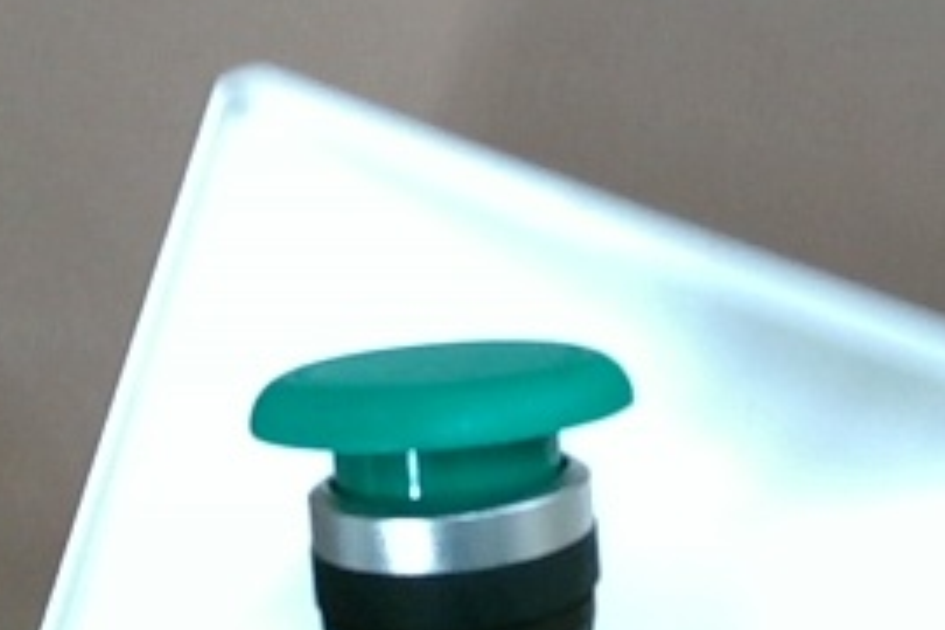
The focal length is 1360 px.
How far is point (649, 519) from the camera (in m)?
0.296
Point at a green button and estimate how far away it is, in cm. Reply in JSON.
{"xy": [435, 432], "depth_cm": 12.7}
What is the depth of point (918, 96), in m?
0.321
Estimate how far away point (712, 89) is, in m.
0.322
